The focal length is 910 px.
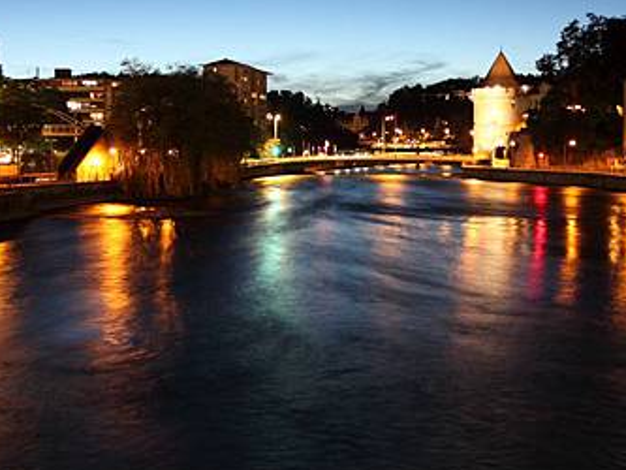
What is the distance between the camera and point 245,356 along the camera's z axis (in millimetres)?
21077

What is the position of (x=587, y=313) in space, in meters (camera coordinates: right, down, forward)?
(7.97, 2.25, 26.82)

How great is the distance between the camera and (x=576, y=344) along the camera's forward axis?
22.3m

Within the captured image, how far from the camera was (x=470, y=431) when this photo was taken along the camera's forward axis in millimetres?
15639

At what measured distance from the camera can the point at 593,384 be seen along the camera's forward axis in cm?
1849

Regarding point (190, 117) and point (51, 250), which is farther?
point (190, 117)

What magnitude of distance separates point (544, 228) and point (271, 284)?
2778 centimetres

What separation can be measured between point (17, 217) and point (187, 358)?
123 feet

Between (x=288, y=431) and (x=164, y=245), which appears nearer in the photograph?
(x=288, y=431)

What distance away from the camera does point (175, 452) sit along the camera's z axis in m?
14.5

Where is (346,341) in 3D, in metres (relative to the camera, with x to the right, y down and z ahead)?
(0.83, 2.60, 22.64)

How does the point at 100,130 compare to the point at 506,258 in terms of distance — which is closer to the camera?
the point at 506,258

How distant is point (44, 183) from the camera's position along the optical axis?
220 ft

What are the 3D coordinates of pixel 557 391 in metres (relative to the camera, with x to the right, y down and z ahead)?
(4.72, 3.02, 17.92)

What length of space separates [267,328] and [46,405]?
842cm

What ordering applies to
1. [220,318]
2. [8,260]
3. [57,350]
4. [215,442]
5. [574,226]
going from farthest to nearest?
[574,226], [8,260], [220,318], [57,350], [215,442]

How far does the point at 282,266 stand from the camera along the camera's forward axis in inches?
1475

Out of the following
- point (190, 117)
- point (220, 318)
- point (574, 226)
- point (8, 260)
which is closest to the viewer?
point (220, 318)

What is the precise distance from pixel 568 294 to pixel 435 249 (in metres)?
13.6

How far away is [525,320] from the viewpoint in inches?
1009

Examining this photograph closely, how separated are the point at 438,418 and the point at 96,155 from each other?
67207mm

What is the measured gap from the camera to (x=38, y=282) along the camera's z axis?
104 ft

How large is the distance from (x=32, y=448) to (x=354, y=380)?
6793 mm
